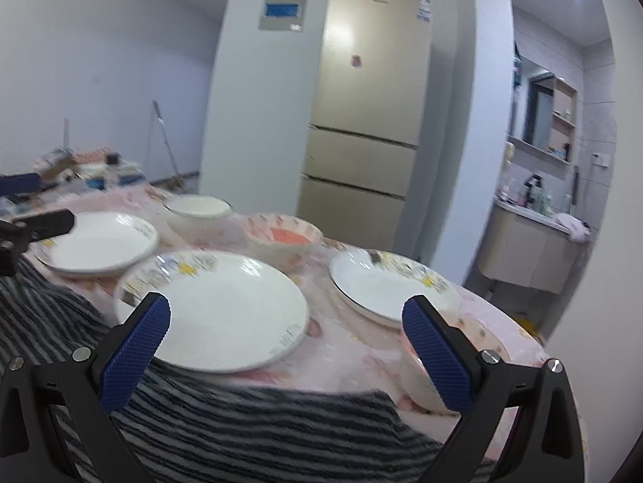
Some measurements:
how wide is the white bowl at pixel (196, 218), more than 140 mm?
Answer:
no
What is the Euclidean distance between the plain white plate at pixel (239, 316) and the white bowl at pixel (196, 218) (mm)? Use a full sentence.
Answer:
The 3D distance between the plain white plate at pixel (239, 316) and the white bowl at pixel (196, 218) comes to 178 mm.
What's the distance to the white bowl at pixel (196, 218) from the camera position (mm)? Use a full sentence.
Answer:
The distance from the camera to the white bowl at pixel (196, 218) is 401 mm.
